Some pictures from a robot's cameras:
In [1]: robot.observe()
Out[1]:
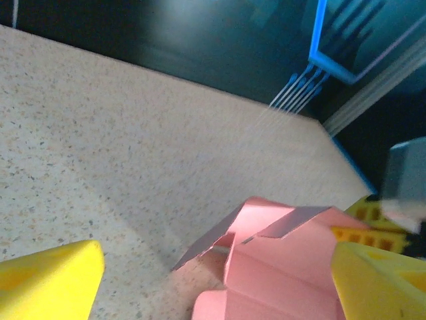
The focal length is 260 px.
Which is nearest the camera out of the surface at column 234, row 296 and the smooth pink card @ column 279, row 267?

The surface at column 234, row 296

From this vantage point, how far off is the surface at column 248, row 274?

27.9 cm

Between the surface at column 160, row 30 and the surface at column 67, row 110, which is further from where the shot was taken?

The surface at column 160, row 30

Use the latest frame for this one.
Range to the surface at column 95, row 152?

26.9 cm

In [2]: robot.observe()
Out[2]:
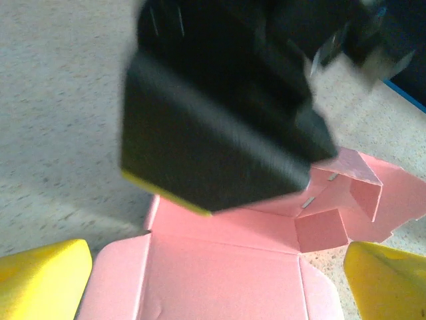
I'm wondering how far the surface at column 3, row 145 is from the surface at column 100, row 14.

25.2 cm

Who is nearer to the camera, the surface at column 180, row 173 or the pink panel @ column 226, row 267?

The surface at column 180, row 173

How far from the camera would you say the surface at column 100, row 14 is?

37.5 cm

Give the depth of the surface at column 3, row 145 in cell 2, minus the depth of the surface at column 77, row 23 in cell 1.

-12.4 cm

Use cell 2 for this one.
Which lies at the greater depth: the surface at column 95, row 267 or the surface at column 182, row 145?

The surface at column 95, row 267

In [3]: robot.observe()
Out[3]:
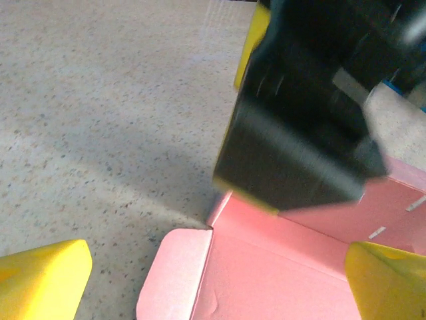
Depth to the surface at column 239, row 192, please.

10.9 cm

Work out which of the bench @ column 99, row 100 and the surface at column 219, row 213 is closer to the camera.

The surface at column 219, row 213

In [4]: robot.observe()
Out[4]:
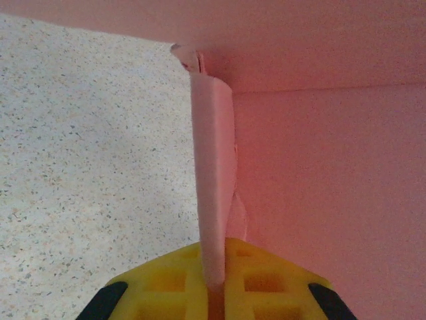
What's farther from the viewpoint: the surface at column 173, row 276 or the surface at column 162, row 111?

The surface at column 162, row 111

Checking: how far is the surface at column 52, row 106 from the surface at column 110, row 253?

16.6 cm

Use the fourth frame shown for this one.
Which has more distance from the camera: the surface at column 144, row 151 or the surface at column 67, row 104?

The surface at column 144, row 151

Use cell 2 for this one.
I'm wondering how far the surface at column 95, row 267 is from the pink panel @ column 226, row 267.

10.5 cm

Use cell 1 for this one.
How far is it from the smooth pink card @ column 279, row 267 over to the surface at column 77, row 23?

40.4 cm

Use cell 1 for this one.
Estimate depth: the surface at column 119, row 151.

28.9 cm

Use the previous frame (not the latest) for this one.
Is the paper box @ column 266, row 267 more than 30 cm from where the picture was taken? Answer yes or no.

No

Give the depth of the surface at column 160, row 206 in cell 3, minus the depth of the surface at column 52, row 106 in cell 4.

-5.6 cm

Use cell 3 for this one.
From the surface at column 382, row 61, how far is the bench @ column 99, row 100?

26.2 cm

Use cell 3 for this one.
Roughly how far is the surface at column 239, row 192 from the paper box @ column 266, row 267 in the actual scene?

13.1 cm

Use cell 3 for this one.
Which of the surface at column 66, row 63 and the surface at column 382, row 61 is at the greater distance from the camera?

The surface at column 66, row 63

